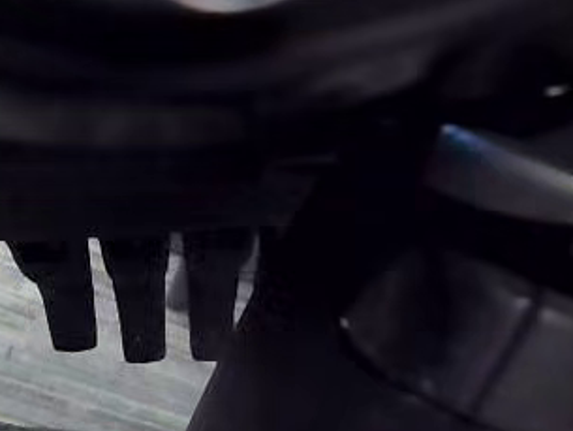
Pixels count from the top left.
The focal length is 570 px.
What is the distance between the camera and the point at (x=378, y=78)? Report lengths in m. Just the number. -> 0.056
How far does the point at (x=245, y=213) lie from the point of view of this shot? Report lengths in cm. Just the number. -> 7.8
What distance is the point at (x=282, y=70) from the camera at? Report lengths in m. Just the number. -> 0.054
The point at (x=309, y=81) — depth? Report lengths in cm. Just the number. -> 5.5
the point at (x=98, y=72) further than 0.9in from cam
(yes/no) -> yes
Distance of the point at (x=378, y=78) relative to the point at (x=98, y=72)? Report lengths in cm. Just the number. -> 2.5
